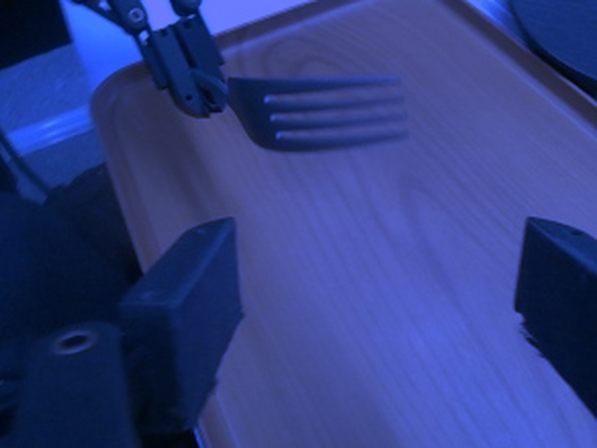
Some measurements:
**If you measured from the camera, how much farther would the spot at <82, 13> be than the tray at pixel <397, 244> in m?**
0.145 m.

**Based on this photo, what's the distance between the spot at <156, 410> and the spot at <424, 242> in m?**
0.171 m.

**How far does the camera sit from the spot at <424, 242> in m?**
0.221 m.

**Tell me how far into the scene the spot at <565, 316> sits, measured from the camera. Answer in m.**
0.081 m.

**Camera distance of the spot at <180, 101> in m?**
0.197 m.

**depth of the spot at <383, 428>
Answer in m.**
0.179 m.

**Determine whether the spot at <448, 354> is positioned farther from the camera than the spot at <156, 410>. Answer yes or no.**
Yes.

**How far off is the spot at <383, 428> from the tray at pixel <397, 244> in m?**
0.087 m.

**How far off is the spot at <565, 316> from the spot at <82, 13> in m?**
0.407 m.

